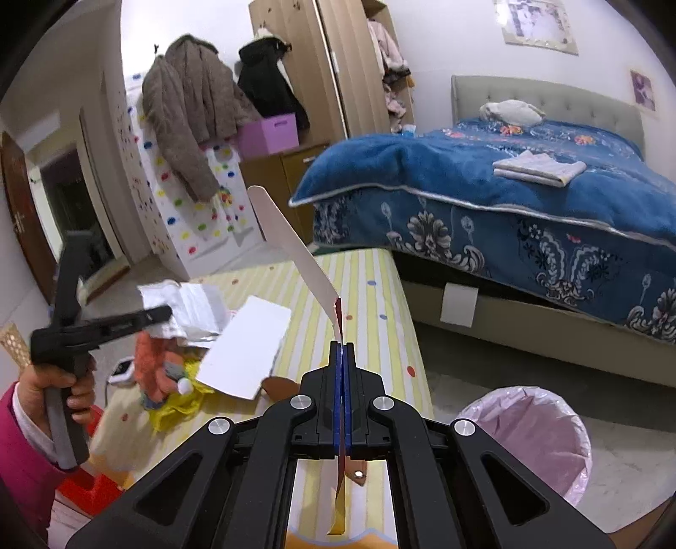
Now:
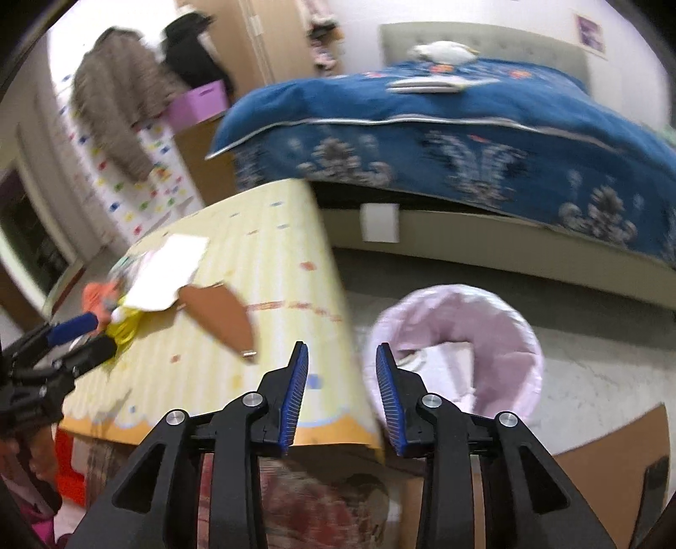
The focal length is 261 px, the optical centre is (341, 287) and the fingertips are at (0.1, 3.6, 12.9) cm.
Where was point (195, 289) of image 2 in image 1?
[280, 378]
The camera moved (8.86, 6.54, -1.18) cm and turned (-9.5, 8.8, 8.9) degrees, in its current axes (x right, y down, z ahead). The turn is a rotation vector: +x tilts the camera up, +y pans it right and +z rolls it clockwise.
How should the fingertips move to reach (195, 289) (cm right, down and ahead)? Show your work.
In image 1: (280, 378)
Lens distortion: too large to triangulate
Depth by eye ≈ 26.8 cm
Right of the camera ≈ -16.9 cm
Down from the camera ≈ 0.2 cm
From the fingertips = (right, down, depth) - fingertips = (-16.9, 0.2, 26.8) - (0.1, 3.6, 12.9) = (-17.0, -3.4, 13.9) cm
Would closing now pinch that exact spot? no
